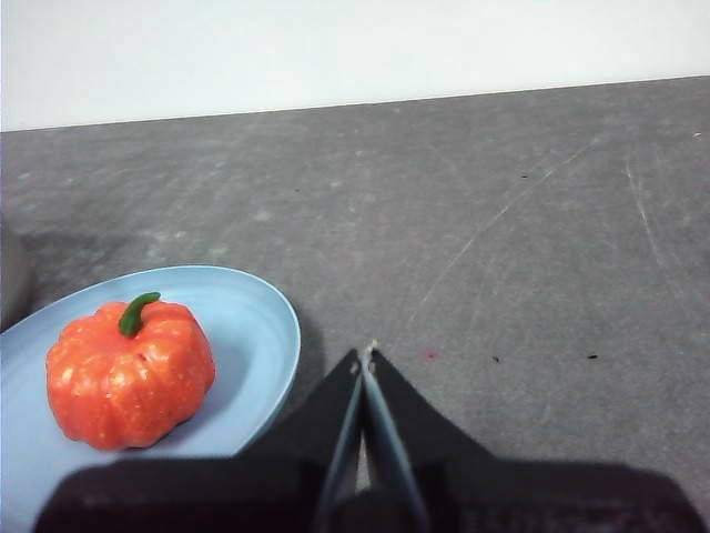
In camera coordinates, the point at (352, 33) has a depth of 69.2 centimetres.
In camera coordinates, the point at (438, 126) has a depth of 62.8 centimetres.
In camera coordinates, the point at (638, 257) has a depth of 35.7 centimetres.
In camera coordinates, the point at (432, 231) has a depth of 41.5 centimetres.
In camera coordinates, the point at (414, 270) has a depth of 37.2 centimetres.
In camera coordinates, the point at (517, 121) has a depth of 61.0 centimetres.
